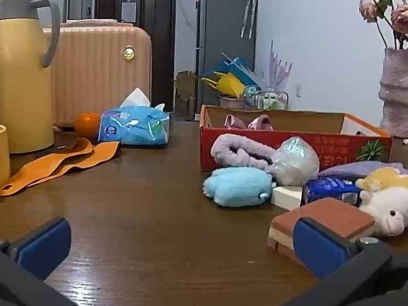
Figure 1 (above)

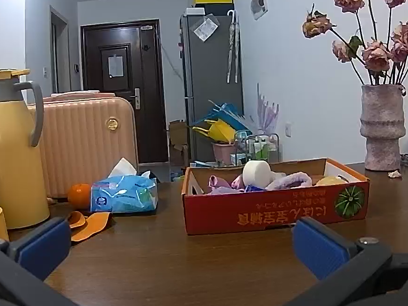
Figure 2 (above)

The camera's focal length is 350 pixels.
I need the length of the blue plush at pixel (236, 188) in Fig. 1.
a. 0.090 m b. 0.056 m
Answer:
a. 0.090 m
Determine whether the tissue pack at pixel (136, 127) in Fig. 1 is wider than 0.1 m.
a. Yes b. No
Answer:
b. No
